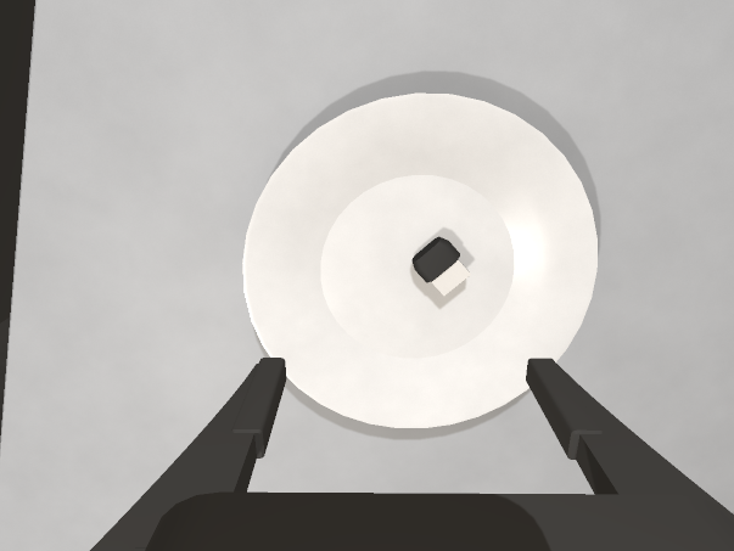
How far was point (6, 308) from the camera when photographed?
2.588 feet

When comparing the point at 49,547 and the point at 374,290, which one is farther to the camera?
the point at 49,547

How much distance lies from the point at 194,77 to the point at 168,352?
0.19 meters

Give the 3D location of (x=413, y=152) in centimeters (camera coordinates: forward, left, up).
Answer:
(31.8, -2.9, 7.8)

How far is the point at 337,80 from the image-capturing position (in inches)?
12.21

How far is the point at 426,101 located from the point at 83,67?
0.21 m

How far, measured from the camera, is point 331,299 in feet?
1.17

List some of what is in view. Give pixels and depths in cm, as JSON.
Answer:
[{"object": "plug", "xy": [441, 265], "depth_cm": 33.4}, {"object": "plate", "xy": [368, 239], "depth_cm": 34.1}]

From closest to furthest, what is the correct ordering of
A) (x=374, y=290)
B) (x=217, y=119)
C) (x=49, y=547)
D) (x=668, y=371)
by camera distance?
(x=217, y=119) → (x=374, y=290) → (x=668, y=371) → (x=49, y=547)

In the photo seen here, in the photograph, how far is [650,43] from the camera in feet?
1.01

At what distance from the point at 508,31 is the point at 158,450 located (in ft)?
1.30

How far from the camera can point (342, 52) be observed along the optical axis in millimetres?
305

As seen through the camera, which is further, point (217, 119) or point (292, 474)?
point (292, 474)

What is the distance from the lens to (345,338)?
14.37 inches

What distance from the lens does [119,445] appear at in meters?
0.40

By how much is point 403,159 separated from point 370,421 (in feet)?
0.63

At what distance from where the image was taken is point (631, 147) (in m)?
0.33

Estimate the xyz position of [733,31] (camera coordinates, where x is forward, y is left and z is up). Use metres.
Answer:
(0.309, -0.224, 0.150)
